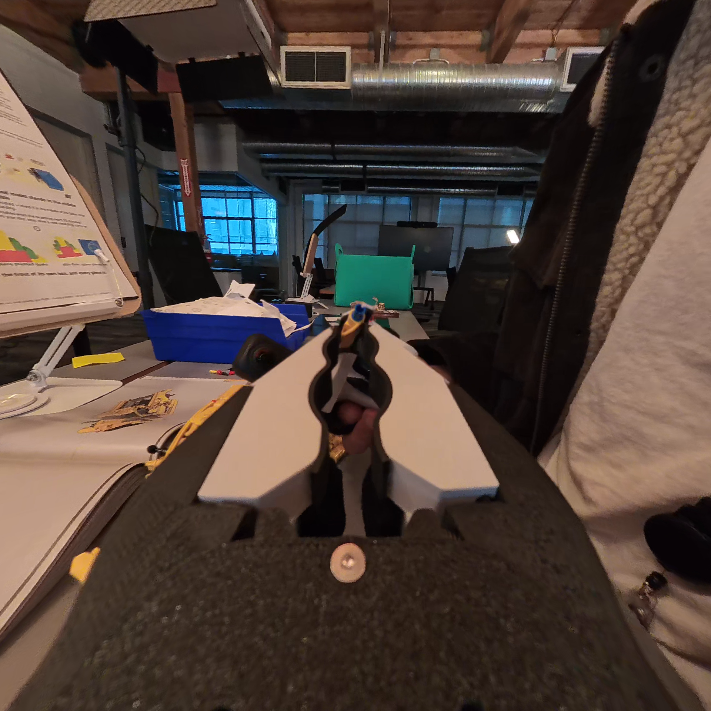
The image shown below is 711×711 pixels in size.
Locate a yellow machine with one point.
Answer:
(127,411)

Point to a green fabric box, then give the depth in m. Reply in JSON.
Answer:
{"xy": [373, 279], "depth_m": 1.490}

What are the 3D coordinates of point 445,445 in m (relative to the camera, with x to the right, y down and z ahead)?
(0.023, 0.023, 0.075)

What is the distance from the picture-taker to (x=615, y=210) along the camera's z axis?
21.1cm

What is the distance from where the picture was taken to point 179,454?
0.237 ft

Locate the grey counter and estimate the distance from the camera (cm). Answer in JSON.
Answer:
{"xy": [139, 363], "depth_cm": 59.4}

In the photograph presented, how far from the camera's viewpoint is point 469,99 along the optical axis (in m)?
3.105

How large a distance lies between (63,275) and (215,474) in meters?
0.498

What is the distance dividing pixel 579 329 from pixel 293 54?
3.973 m

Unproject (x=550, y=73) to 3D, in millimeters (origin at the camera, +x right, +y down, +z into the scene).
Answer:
(1881, -2720, 2873)

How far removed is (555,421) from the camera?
0.929 feet

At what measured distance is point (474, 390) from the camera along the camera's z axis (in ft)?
1.176

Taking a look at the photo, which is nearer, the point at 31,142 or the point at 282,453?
the point at 282,453

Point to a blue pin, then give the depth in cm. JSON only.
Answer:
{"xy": [361, 310], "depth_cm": 14.1}

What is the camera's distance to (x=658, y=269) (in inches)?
7.07

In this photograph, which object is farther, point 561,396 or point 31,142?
point 31,142

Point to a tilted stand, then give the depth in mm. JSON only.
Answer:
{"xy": [50, 230], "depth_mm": 397}

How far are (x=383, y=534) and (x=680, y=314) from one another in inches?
9.35

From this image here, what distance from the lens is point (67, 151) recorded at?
143.83 inches

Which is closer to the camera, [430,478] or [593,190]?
[430,478]

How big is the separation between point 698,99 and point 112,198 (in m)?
5.818

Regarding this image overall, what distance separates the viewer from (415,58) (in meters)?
3.438
